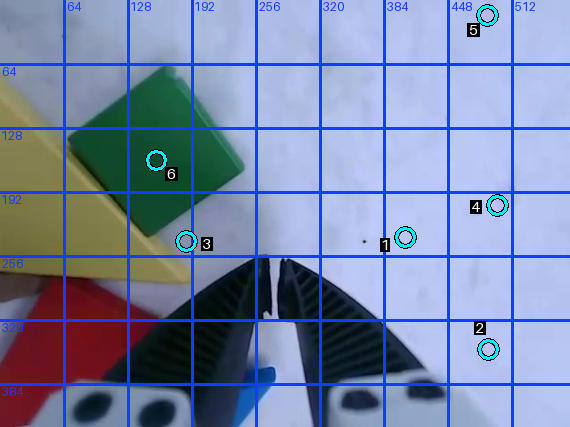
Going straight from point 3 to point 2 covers 4.4 in.
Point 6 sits 4.5 in from the camera.
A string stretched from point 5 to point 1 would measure 2.8 in.
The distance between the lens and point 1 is 5.2 in.
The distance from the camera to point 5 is 4.6 in.
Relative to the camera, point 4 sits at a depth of 5.2 in.
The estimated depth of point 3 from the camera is 5.1 in.
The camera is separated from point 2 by 5.7 in.
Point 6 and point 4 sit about 4.2 in from each other.
